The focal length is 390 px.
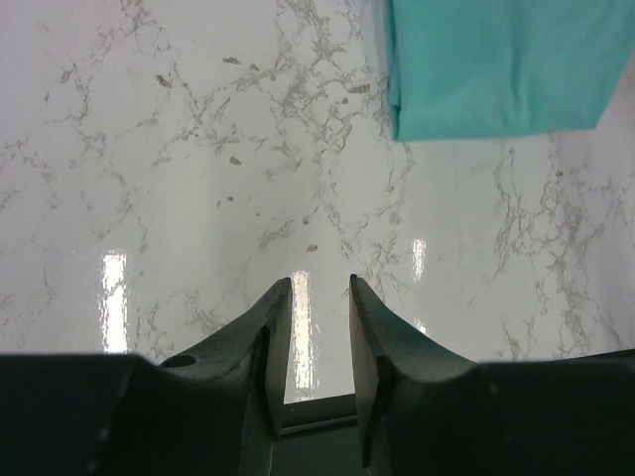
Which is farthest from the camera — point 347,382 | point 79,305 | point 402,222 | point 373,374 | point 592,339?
point 592,339

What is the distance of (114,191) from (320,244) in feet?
0.589

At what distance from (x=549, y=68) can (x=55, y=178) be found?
0.501 m

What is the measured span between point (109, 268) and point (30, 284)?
54mm

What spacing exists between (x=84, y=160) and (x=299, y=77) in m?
0.199

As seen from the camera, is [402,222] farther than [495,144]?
No

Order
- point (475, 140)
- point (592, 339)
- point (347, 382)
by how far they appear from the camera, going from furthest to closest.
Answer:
point (592, 339), point (475, 140), point (347, 382)

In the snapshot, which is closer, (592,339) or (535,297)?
(535,297)

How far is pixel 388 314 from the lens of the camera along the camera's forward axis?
0.344ft

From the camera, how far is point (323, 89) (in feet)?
1.233

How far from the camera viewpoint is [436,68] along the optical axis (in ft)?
1.296

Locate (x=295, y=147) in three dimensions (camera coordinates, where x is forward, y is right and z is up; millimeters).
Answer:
(363, -26, 86)

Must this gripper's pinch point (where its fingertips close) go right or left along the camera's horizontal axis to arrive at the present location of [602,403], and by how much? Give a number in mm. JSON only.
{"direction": "right", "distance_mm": 24}

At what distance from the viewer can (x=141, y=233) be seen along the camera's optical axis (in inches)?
12.33

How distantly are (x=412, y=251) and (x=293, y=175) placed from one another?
0.475 feet

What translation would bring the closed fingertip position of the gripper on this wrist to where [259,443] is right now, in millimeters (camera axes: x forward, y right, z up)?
(-71, -11, -23)

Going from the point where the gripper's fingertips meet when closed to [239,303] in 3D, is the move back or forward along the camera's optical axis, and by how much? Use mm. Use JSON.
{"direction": "forward", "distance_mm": 188}

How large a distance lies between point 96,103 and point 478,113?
36.4 centimetres

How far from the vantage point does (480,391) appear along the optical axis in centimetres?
3.4

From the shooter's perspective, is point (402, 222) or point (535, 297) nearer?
point (402, 222)

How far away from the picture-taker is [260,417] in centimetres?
8.0

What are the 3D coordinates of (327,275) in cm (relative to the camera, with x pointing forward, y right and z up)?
(36.7, 0.5, -3.4)

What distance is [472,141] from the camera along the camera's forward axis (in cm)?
43.6

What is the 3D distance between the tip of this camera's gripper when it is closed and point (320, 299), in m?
0.217

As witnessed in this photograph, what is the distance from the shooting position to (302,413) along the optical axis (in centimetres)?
35.1

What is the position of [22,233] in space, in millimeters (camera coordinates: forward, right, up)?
(285, -223, 4)

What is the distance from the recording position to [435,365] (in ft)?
0.232
